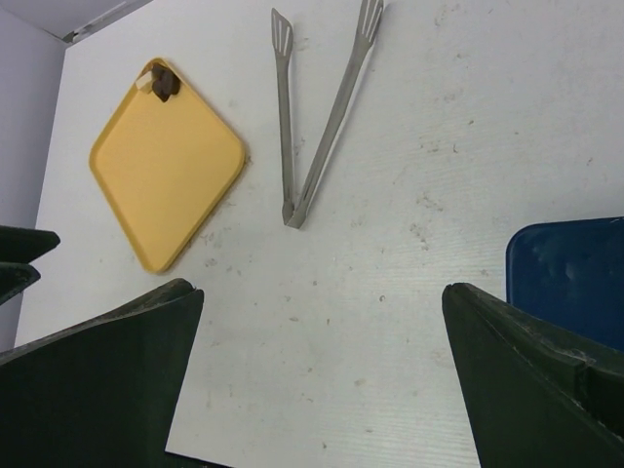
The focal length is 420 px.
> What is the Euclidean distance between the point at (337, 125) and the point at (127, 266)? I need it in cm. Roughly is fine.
38
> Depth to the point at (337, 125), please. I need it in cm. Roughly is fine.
47
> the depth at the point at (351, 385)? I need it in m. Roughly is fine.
0.40
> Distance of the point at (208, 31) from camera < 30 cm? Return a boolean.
false
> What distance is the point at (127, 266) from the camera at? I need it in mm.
627
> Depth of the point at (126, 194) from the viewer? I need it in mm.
665
